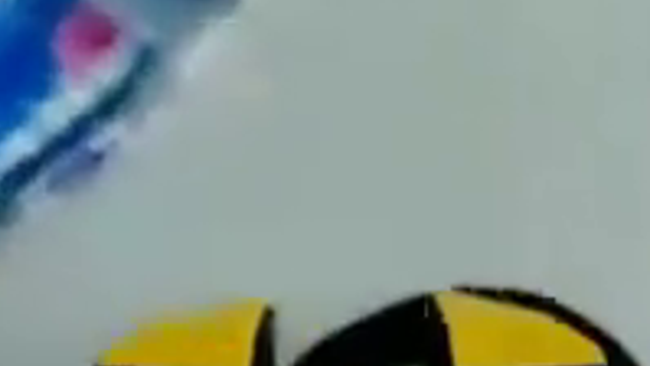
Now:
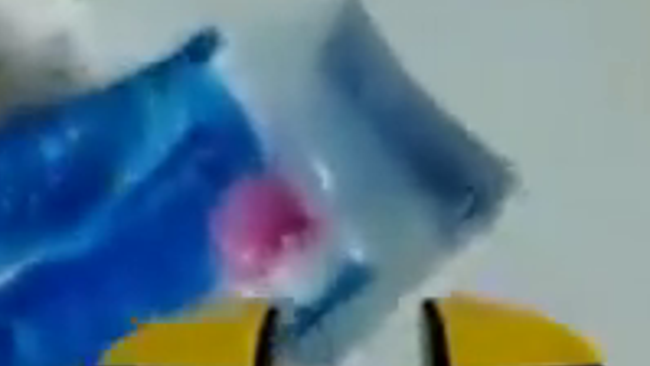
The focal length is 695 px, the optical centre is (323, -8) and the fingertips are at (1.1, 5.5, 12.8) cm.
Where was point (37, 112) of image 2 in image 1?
out of view
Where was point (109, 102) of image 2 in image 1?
out of view
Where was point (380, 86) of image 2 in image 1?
out of view
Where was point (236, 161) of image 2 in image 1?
[63, 6]
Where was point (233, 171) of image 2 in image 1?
[62, 12]
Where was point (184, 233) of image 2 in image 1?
[34, 53]
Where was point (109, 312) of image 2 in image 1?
out of view
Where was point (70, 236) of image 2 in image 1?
out of view
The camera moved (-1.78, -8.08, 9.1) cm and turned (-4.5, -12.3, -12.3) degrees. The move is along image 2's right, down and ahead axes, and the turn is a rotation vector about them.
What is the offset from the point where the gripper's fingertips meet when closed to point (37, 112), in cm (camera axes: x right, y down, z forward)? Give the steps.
Match in image 1: out of view, so can't triangulate
Estimated depth ≈ 22.1 cm
Right of the camera ≈ -9.8 cm
Down from the camera ≈ 4.1 cm
From the fingertips = (right, down, depth) - fingertips = (-9.8, 4.1, 22.1) - (1.1, 5.5, 12.8) = (-10.9, -1.4, 9.3) cm
Between the fingers? no
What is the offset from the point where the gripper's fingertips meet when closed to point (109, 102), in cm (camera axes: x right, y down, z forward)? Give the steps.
Match in image 1: out of view, so can't triangulate
Estimated depth ≈ 22.2 cm
Right of the camera ≈ -7.1 cm
Down from the camera ≈ 3.7 cm
From the fingertips = (right, down, depth) - fingertips = (-7.1, 3.7, 22.2) - (1.1, 5.5, 12.8) = (-8.2, -1.8, 9.4) cm
Between the fingers? no
